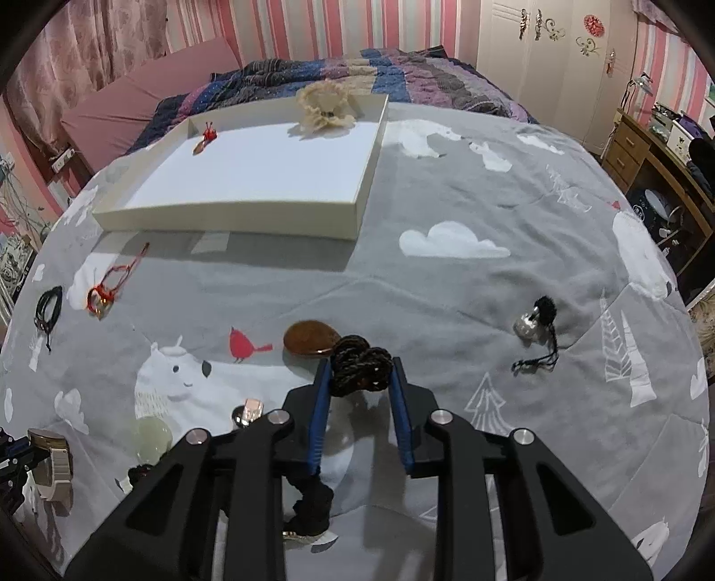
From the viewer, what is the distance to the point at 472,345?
14.7 cm

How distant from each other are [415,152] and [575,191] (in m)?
0.193

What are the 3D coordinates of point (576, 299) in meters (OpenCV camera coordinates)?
(0.161, 0.004, 0.156)

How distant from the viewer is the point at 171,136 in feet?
1.006

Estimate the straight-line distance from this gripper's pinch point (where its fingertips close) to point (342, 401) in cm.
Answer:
2.2

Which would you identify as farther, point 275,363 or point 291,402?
point 275,363

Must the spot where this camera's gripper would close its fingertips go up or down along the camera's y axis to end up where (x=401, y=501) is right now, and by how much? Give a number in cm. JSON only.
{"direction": "down", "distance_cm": 6.4}

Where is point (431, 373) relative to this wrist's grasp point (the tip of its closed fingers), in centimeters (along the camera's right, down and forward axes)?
(3.8, 0.6, 1.1)

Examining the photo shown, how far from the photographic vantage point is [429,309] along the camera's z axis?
0.530ft

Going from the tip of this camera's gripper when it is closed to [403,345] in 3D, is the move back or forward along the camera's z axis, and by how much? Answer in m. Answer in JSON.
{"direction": "forward", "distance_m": 0.021}

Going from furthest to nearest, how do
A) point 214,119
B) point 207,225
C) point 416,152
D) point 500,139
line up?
point 214,119 → point 500,139 → point 416,152 → point 207,225

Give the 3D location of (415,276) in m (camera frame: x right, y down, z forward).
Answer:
(0.037, -0.011, 0.175)

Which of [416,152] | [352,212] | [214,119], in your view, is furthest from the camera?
[214,119]

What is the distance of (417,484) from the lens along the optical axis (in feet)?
0.357

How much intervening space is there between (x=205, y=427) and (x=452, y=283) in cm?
17.5

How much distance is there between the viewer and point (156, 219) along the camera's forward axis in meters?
0.201

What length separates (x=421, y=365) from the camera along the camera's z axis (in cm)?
14.3

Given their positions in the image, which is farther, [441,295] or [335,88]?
[335,88]

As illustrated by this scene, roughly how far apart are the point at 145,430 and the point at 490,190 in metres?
0.325

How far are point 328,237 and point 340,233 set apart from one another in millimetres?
12

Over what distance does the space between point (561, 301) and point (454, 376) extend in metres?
0.100

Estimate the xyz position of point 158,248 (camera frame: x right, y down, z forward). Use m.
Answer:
(-0.186, -0.042, 0.205)

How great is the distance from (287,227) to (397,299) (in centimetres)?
9.4

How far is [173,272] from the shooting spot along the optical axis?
0.616 feet

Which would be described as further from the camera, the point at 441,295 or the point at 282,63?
the point at 282,63

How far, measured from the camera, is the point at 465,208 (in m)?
0.208

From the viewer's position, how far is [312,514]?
9.2cm
